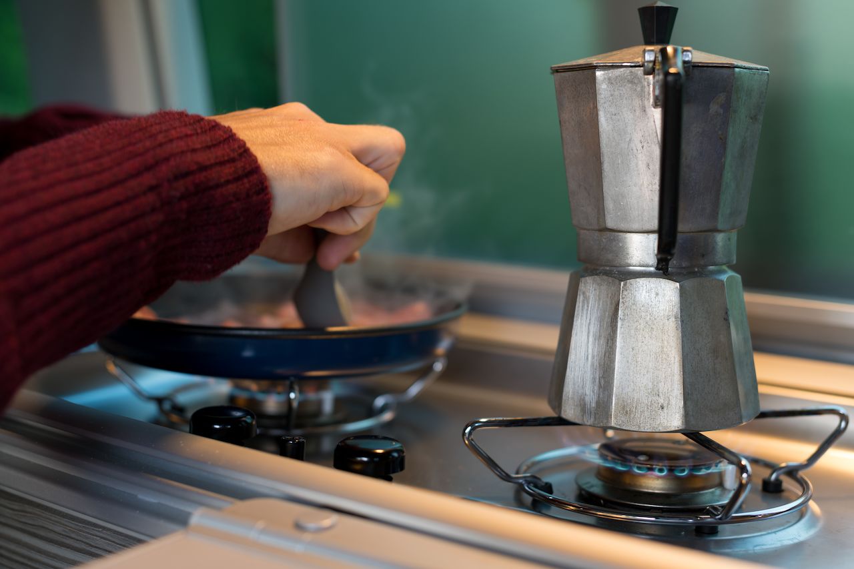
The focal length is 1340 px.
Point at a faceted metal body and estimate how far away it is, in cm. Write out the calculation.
Location: (618, 221)
Edges: (641, 46), (655, 429)
Span in the image = √((655 − 641)² + (429 − 46)²) = 383 px
True span ≈ 19.6 cm
Depth = focal length × true span ÷ span in the image = 1340 × 19.6 ÷ 383 = 68.6 cm
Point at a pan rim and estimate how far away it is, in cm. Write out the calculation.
Location: (298, 331)
Edges: (106, 334), (467, 309)
Span in the image = √((467 − 106)² + (334 − 309)²) = 362 px
True span ≈ 21.0 cm
Depth = focal length × true span ÷ span in the image = 1340 × 21.0 ÷ 362 = 77.7 cm
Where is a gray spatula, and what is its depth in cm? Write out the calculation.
Location: (321, 295)
Edges: (314, 230), (327, 327)
Span in the image = √((327 − 314)² + (327 − 230)²) = 98 px
True span ≈ 6.1 cm
Depth = focal length × true span ÷ span in the image = 1340 × 6.1 ÷ 98 = 83.4 cm
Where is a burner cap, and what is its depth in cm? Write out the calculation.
Location: (656, 474)
Edges: (582, 472), (722, 477)
Span in the image = √((722 − 582)² + (477 − 472)²) = 140 px
True span ≈ 7.4 cm
Depth = focal length × true span ÷ span in the image = 1340 × 7.4 ÷ 140 = 70.8 cm
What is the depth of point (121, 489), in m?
0.660
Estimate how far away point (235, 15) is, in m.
1.197
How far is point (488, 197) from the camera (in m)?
1.082
